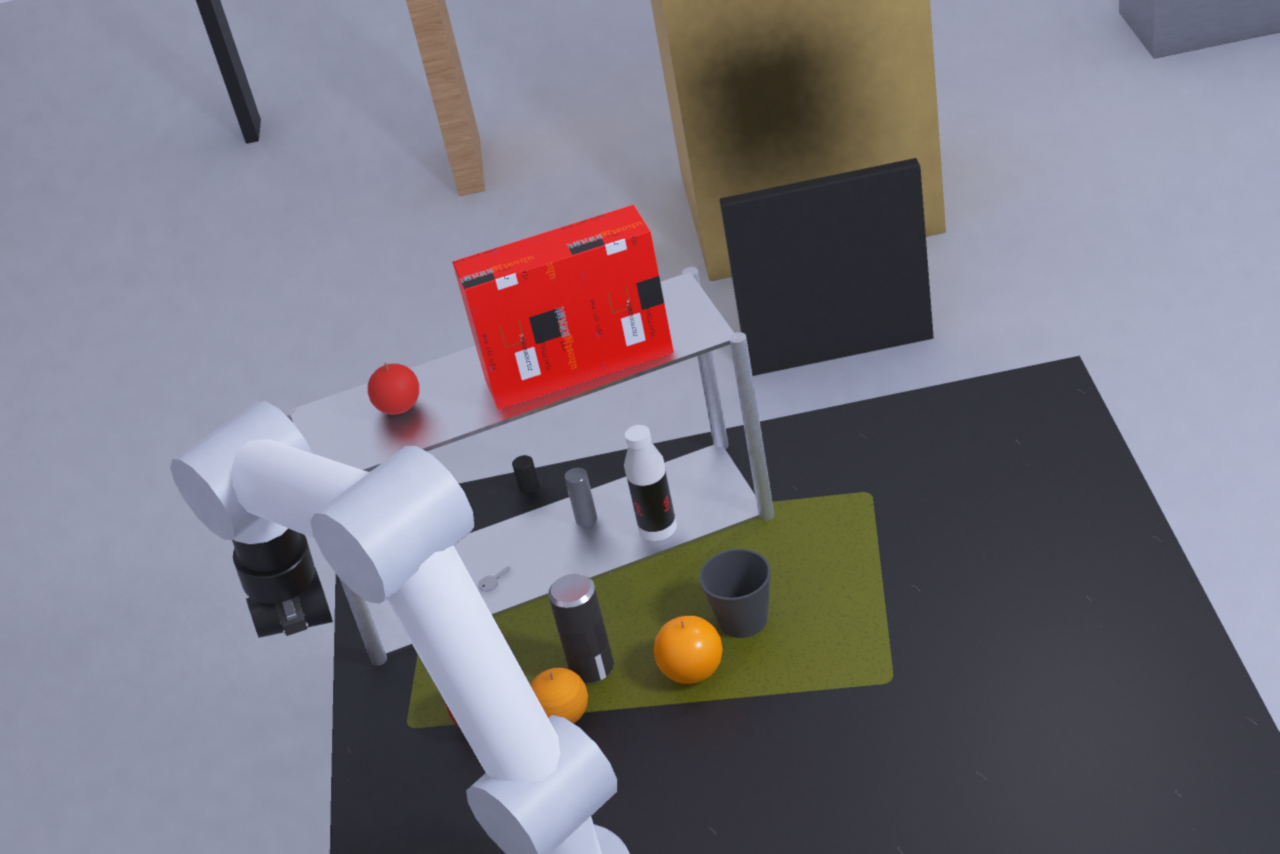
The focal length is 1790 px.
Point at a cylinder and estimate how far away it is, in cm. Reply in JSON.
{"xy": [580, 497], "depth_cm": 224.7}
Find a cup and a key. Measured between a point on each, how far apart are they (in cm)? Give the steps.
Cup: pixel (738, 591), depth ≈ 212.7 cm
Key: pixel (491, 580), depth ≈ 222.6 cm
Difference in the image plane ≈ 30.1 cm
Depth difference = 222.6 - 212.7 = 9.9 cm
Total distance = √(difference in the image plane² + depth difference²) = √(30.1² + 9.9²) = 31.7 cm
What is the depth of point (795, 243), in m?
3.79
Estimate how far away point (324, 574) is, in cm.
372.0
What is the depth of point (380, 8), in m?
5.79
